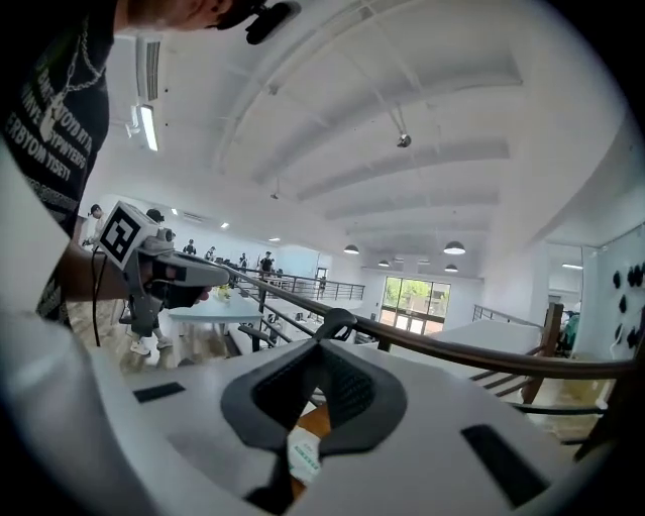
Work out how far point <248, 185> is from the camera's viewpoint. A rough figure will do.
~13 ft
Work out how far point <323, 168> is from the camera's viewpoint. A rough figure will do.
~11 ft
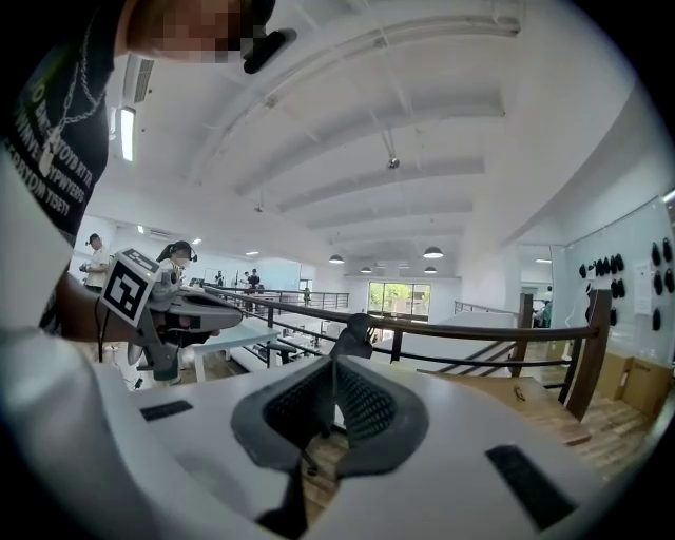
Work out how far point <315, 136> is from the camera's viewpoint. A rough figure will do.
~7 ft
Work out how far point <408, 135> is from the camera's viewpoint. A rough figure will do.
~6 ft
